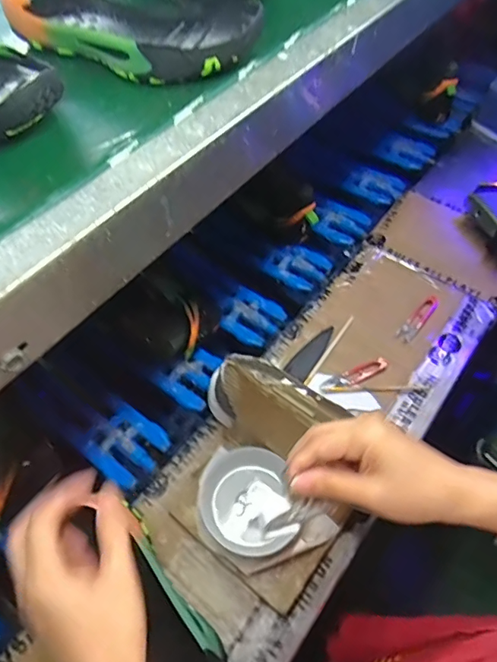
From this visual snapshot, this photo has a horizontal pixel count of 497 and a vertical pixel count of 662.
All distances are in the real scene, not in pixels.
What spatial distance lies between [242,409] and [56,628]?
29.9 cm

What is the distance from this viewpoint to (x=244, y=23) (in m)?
0.455

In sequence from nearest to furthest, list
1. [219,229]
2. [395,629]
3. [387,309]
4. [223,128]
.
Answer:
[223,128] → [395,629] → [387,309] → [219,229]

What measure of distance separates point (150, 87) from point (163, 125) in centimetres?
6.7

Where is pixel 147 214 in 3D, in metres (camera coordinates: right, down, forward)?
(-0.081, -0.093, 0.385)

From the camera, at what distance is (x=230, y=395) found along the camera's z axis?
1.802ft

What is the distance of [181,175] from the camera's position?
15.48 inches

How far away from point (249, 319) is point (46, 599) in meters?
0.541

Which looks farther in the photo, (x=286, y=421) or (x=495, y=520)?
(x=286, y=421)

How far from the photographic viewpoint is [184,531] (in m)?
0.579

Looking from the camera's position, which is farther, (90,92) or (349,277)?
(349,277)

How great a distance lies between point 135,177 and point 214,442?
0.375m

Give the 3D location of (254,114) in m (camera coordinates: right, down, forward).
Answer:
(0.005, -0.198, 0.439)

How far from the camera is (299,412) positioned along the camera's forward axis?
47.7 cm

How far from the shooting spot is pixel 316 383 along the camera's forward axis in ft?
2.246

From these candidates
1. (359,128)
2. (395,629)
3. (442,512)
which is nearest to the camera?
(442,512)

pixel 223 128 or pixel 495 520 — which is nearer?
pixel 495 520

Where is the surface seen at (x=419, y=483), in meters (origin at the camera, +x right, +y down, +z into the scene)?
(0.115, 0.102, 0.338)

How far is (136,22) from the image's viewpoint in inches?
19.49

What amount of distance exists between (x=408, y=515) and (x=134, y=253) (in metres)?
0.283

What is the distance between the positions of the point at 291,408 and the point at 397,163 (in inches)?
30.05

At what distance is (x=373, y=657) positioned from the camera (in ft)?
1.814

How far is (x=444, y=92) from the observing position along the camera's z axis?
1024 millimetres
